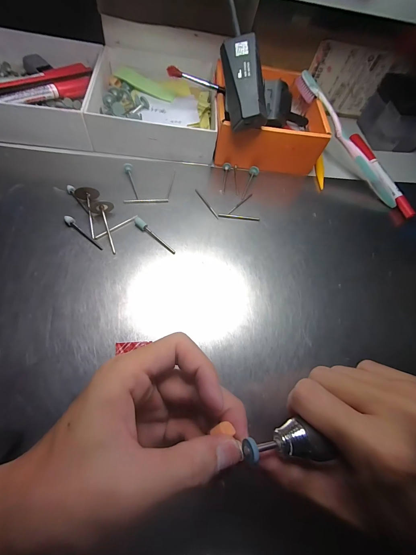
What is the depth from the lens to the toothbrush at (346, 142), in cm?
29.0
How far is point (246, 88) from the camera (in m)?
0.209
